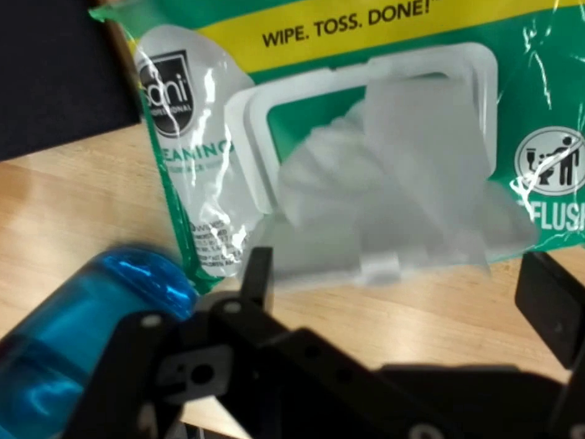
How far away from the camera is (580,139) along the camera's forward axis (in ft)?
0.570

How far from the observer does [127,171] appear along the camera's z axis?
28.8 centimetres

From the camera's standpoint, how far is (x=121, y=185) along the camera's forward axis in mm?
294

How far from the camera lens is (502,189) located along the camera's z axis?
0.172 meters

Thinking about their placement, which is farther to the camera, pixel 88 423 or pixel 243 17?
pixel 243 17

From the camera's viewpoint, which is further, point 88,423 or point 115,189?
point 115,189

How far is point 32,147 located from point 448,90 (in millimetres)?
235

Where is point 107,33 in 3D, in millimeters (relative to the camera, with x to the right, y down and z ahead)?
(-98, -99, 246)

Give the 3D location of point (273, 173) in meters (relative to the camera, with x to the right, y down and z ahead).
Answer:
(-0.008, -0.021, 0.202)

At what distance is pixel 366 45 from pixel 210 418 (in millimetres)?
323

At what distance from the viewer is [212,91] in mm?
192

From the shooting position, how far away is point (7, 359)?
221mm

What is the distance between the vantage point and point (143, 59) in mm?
194

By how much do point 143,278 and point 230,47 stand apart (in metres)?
0.160

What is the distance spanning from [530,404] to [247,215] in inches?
6.06

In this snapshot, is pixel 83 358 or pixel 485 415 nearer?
pixel 485 415

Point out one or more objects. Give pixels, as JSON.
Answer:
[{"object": "pale lid", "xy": [301, 259]}, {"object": "crumpled whitish wipe", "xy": [426, 145]}]

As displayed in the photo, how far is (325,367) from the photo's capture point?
86 millimetres
